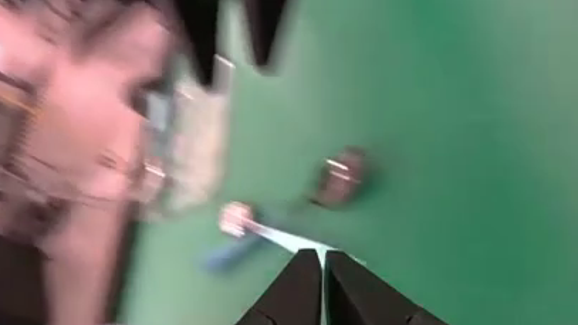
Question: the depth at pixel x=445, y=206?
Answer: 35 cm

Question: Has pixel x=40, y=249 got more than 600 cm of space between it and the camera? Answer yes or no.
Answer: No

Question: Give the depth of pixel x=357, y=276 relative to the camera.
Answer: 9 cm

Question: I'd like to know the distance between pixel x=372, y=210 and pixel x=496, y=249.
Answer: 11 cm

Question: What's the depth of pixel x=486, y=324 in this frame?
Answer: 29 cm

Question: Compute the depth difference, pixel x=101, y=207 minus pixel x=372, y=210.
Answer: 218 cm

